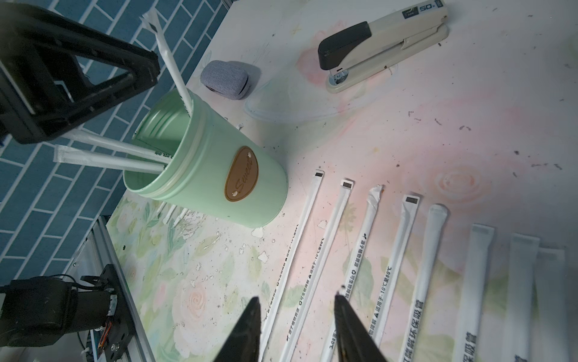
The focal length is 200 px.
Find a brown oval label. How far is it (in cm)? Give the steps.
Pixel: (243, 172)
Edge pixels: (234, 201), (251, 150)
Size in pixels = sqrt((251 - 234)**2 + (201 - 150)**2) = 54 px
Real size ~ 5.6 cm
Depth = focal length * real size / size in pixels = 200 * 5.6 / 54 = 20.7 cm
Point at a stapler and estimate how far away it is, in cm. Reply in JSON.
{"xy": [366, 48], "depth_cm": 25.5}
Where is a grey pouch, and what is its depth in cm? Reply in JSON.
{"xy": [223, 77], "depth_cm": 42.2}
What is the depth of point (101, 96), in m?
0.14
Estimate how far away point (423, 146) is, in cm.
22.4
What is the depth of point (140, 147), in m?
0.20
